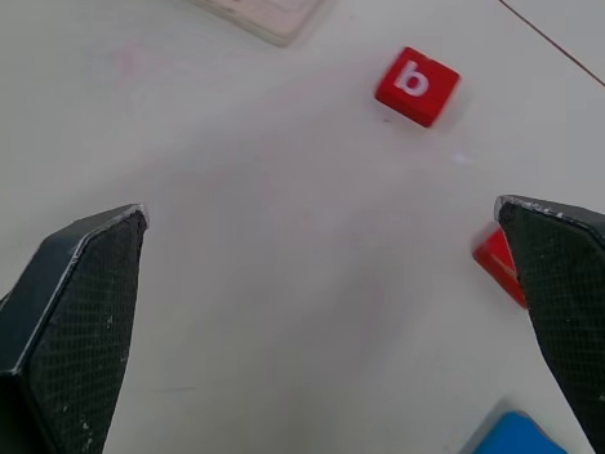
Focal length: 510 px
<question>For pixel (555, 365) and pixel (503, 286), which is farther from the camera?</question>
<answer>pixel (503, 286)</answer>
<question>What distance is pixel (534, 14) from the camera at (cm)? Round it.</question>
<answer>27cm</answer>
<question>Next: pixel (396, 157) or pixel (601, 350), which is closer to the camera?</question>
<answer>pixel (601, 350)</answer>
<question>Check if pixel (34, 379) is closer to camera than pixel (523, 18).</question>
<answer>yes</answer>
